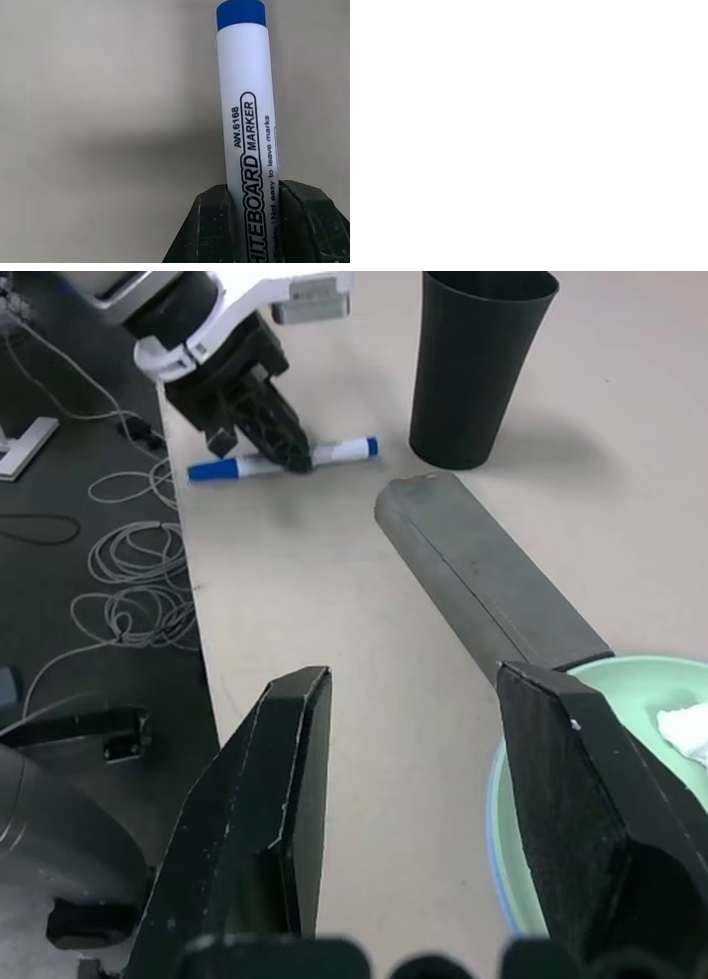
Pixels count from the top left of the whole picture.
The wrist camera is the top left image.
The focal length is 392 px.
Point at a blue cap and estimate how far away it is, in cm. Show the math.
Pixel: (241, 12)
Edges: (216, 14), (265, 11)
Size in pixels = sqrt((265 - 216)^2 + (14 - 11)^2) = 49 px
Physical size ≈ 1.2 cm
Distance = focal length * physical size / size in pixels = 392 * 1.2 / 49 = 9.6 cm
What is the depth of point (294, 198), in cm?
8.8
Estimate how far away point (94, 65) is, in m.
0.114
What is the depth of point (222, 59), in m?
0.100
